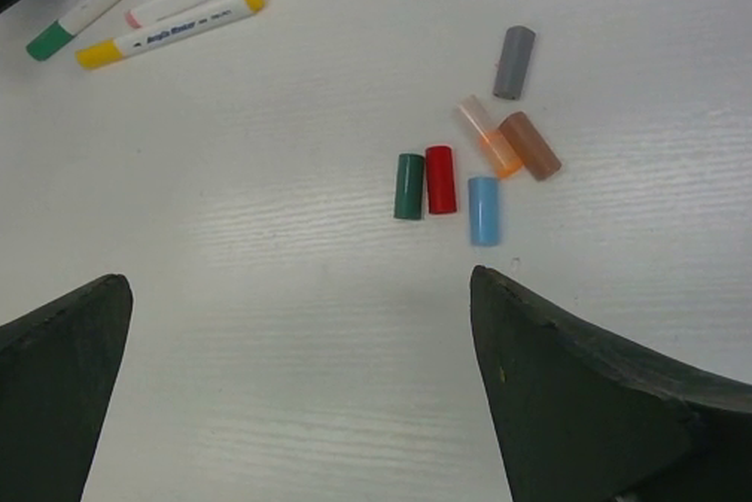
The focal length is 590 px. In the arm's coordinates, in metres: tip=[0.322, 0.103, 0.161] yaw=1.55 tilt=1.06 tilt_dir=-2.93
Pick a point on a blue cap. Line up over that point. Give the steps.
Blue cap: pixel (483, 188)
Going straight down, the gripper lands at: (418, 285)
Gap right in the picture: about 0.032 m
Gap up in the picture: about 0.042 m
Picture right, in the arm's axes = (cos(yaw), sin(yaw)) = (cos(1.55), sin(1.55)) = (0.021, 1.000)
Picture up, in the arm's axes = (-sin(yaw), cos(yaw)) = (-1.000, 0.021)
Move = gap right * picture right + gap up * picture up = 0.032 * (0.021, 1.000) + 0.042 * (-1.000, 0.021) = (-0.041, 0.033) m
Target = tip + move = (0.322, 0.103) + (-0.041, 0.033) = (0.281, 0.136) m
Length of the move = sqrt((-0.041)^2 + 0.033^2) = 0.053 m
Lined up before moving (within 0.02 m)? 0.053 >= 0.02, so no
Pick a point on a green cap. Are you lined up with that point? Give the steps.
Green cap: pixel (55, 36)
Going straight down, the gripper lands at: (418, 285)
Gap right in the picture: about -0.216 m
Gap up in the picture: about 0.155 m
Picture right, in the arm's axes = (cos(yaw), sin(yaw)) = (cos(1.55), sin(1.55)) = (0.021, 1.000)
Picture up, in the arm's axes = (-sin(yaw), cos(yaw)) = (-1.000, 0.021)
Move = gap right * picture right + gap up * picture up = -0.216 * (0.021, 1.000) + 0.155 * (-1.000, 0.021) = (-0.160, -0.213) m
Target = tip + move = (0.322, 0.103) + (-0.160, -0.213) = (0.162, -0.110) m
Length of the move = sqrt((-0.160)^2 + (-0.213)^2) = 0.266 m
Lined up (within 0.02 m)? 0.266 >= 0.02, so no
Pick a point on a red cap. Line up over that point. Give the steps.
Red cap: pixel (440, 160)
Going straight down, the gripper lands at: (418, 285)
Gap right in the picture: about 0.014 m
Gap up in the picture: about 0.056 m
Picture right, in the arm's axes = (cos(yaw), sin(yaw)) = (cos(1.55), sin(1.55)) = (0.021, 1.000)
Picture up, in the arm's axes = (-sin(yaw), cos(yaw)) = (-1.000, 0.021)
Move = gap right * picture right + gap up * picture up = 0.014 * (0.021, 1.000) + 0.056 * (-1.000, 0.021) = (-0.056, 0.015) m
Target = tip + move = (0.322, 0.103) + (-0.056, 0.015) = (0.266, 0.118) m
Length of the move = sqrt((-0.056)^2 + 0.015^2) = 0.058 m
Lined up before moving (within 0.02 m)? 0.058 >= 0.02, so no
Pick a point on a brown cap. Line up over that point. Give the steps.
Brown cap: pixel (518, 130)
Going straight down, the gripper lands at: (418, 285)
Gap right in the picture: about 0.049 m
Gap up in the picture: about 0.066 m
Picture right, in the arm's axes = (cos(yaw), sin(yaw)) = (cos(1.55), sin(1.55)) = (0.021, 1.000)
Picture up, in the arm's axes = (-sin(yaw), cos(yaw)) = (-1.000, 0.021)
Move = gap right * picture right + gap up * picture up = 0.049 * (0.021, 1.000) + 0.066 * (-1.000, 0.021) = (-0.065, 0.050) m
Target = tip + move = (0.322, 0.103) + (-0.065, 0.050) = (0.257, 0.153) m
Length of the move = sqrt((-0.065)^2 + 0.050^2) = 0.082 m
Lined up before moving (within 0.02 m)? 0.082 >= 0.02, so no
